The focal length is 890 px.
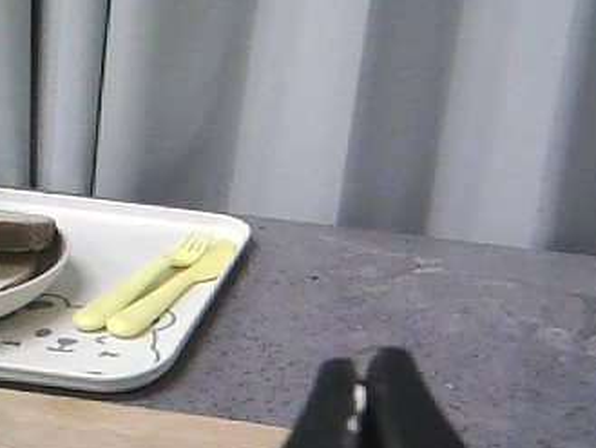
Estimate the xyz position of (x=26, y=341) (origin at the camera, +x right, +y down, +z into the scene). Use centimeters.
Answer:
(-15.9, 6.9, 54.5)

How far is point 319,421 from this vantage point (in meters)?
0.10

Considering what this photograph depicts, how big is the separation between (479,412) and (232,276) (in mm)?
224

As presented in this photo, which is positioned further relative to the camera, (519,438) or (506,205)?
(506,205)

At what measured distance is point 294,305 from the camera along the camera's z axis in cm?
61.7

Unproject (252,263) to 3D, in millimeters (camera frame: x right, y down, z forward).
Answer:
(-34, 30, 684)

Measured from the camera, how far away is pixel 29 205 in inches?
29.51

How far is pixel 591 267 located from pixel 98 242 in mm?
392

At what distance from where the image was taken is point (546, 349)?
1.908 feet

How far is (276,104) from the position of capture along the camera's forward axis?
0.79 metres

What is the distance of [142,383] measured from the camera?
0.50 meters

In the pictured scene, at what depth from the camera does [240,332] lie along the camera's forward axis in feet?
1.89

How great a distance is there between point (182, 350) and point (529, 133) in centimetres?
36.1

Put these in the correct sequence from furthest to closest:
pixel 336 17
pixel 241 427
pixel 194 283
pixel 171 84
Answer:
1. pixel 171 84
2. pixel 336 17
3. pixel 194 283
4. pixel 241 427

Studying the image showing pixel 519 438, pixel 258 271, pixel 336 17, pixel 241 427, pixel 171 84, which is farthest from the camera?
pixel 171 84

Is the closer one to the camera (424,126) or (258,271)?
(258,271)

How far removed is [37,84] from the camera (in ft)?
2.61

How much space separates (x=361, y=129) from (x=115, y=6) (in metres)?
0.23

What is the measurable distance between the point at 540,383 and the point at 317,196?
1.017ft

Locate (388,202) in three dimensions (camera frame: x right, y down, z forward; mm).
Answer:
(81, -19, 792)

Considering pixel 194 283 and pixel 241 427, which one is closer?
pixel 241 427

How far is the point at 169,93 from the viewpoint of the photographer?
78.9 centimetres

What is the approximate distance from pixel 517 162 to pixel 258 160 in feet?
0.76
